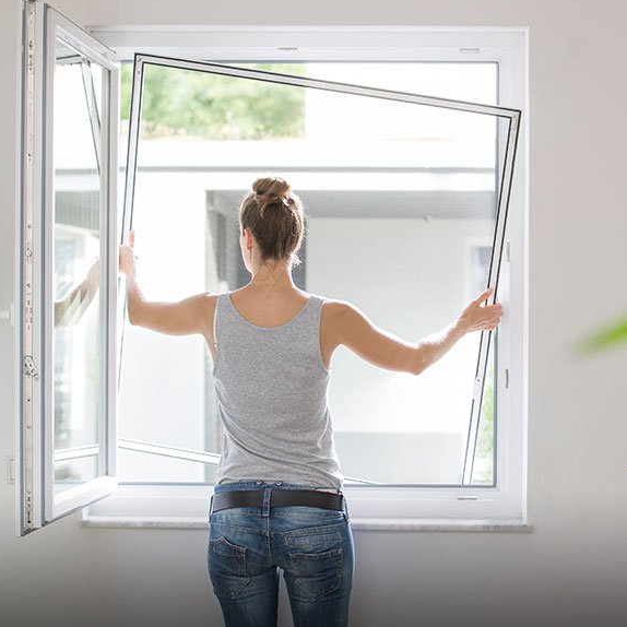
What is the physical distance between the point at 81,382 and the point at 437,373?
3.77 feet

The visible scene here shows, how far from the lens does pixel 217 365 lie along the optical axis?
7.74 ft

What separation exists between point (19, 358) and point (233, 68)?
115 centimetres

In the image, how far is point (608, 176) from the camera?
2725 millimetres

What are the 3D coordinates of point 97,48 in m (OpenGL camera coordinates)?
(-0.64, 0.78, -2.61)

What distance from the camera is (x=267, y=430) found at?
2.33 meters

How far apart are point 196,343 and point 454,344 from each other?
89 cm

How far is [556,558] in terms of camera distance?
9.08ft

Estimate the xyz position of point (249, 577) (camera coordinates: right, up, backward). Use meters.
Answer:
(-0.17, -0.68, -2.28)

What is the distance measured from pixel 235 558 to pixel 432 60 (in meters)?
1.69

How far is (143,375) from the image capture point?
2.99 m

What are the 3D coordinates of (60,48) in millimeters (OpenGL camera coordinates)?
(-678, 710, -2360)

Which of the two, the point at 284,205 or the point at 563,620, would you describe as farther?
the point at 563,620

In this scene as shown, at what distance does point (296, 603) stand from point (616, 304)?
1317 mm

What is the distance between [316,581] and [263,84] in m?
1.55

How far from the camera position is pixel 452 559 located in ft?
9.15

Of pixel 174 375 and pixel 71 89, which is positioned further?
pixel 174 375

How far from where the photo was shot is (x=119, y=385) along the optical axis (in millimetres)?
2973

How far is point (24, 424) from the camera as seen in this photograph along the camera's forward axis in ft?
7.03

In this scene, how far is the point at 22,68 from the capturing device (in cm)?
209

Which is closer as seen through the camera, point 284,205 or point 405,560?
point 284,205
